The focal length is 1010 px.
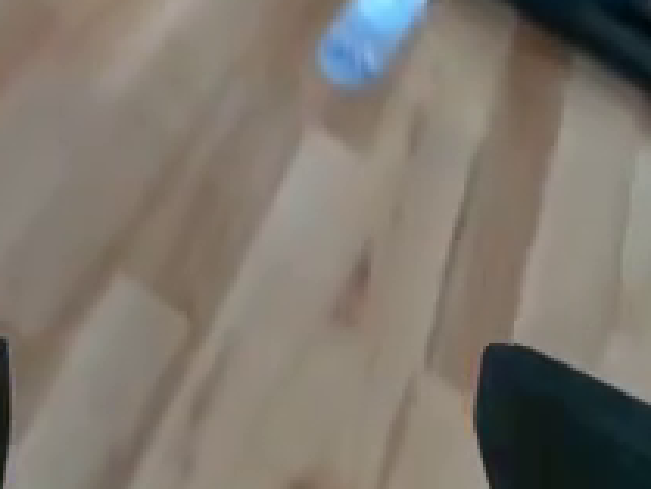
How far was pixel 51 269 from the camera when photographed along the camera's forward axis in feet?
1.298

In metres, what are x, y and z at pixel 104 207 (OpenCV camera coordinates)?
(-0.096, -0.016, 0.424)

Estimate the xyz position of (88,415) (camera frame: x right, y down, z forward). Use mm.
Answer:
(-89, 64, 371)

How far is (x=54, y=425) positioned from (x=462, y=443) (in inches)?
7.11

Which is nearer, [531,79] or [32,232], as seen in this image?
[32,232]

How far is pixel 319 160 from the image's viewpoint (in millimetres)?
503

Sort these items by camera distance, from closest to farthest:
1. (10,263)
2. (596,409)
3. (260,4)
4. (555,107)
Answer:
(596,409) < (10,263) < (260,4) < (555,107)

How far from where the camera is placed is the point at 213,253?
0.439 m

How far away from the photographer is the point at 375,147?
52.9cm

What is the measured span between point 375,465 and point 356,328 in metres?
0.064

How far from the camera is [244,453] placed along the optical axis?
15.55 inches

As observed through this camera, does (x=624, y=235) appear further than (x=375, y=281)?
Yes

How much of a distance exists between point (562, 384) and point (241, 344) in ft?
1.081

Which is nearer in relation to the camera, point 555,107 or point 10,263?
point 10,263

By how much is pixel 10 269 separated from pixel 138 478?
0.096 meters

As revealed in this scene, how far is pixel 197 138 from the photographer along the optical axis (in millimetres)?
472

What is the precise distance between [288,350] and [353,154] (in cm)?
12.8

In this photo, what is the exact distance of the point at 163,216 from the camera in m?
0.437

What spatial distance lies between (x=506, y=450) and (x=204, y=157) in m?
0.376

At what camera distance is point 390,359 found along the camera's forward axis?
1.495 feet

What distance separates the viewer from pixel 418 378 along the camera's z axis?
458 millimetres

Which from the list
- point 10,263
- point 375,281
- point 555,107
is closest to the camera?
point 10,263

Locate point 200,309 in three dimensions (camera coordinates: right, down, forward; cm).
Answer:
(-5.3, 2.7, 42.1)
